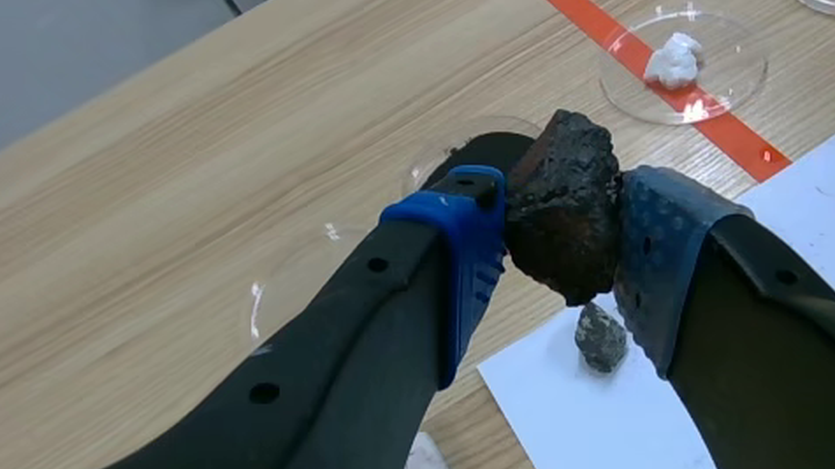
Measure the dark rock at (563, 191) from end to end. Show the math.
Actual size ≈ 3.7 cm
Endpoints: (560, 292), (567, 113)
Size in pixels = √((567 − 560)² + (292 − 113)²) = 179 px
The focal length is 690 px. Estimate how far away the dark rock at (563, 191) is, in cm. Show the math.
Distance from the camera = focal length × actual size / size in pixels = 690 × 3.7 / 179 = 14.3 cm
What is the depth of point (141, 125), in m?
0.504
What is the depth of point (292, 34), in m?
0.522
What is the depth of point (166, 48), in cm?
108.6
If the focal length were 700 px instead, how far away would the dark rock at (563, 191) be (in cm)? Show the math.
Distance from the camera = focal length × actual size / size in pixels = 700 × 3.7 / 179 = 14.5 cm
